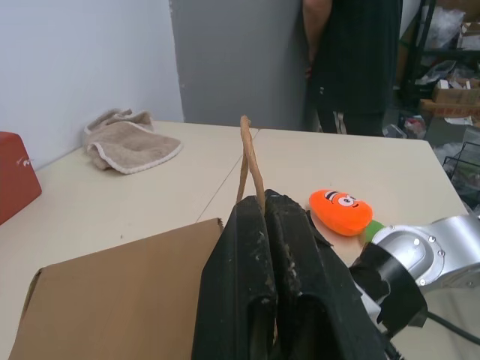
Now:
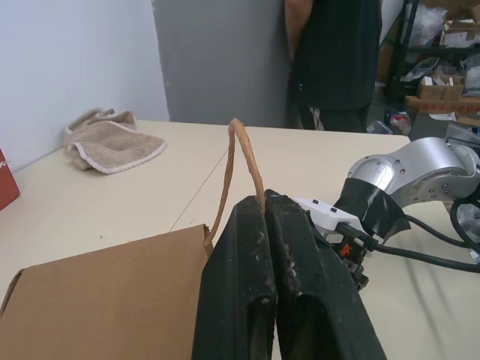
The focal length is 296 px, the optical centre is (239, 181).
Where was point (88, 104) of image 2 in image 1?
[106, 105]
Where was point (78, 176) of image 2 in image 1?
[97, 176]
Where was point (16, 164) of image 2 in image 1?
[39, 163]
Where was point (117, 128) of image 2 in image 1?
[135, 129]
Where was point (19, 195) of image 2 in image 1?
[41, 193]
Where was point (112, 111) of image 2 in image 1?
[130, 111]
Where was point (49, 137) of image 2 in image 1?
[68, 137]
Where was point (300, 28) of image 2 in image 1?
[317, 30]
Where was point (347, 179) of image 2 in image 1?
moved
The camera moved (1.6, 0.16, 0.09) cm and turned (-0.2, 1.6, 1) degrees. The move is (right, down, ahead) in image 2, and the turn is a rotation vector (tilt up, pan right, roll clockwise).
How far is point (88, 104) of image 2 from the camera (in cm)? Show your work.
Match in image 1: (106, 105)
Lens distortion: small
Corrected for the turn = (106, 105) rotated by (0.2, -1.6, -1) degrees = (94, 105)
Disparity in x = 94 − 88 = 6 px, too small to triangulate
Depth by eye ≈ 71.6 cm
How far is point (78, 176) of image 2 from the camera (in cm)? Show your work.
Match in image 1: (97, 176)
Lens distortion: small
Corrected for the turn = (97, 176) rotated by (0.2, -1.6, -1) degrees = (87, 177)
Disparity in x = 87 − 78 = 9 px, too small to triangulate
Depth by eye ≈ 55.5 cm
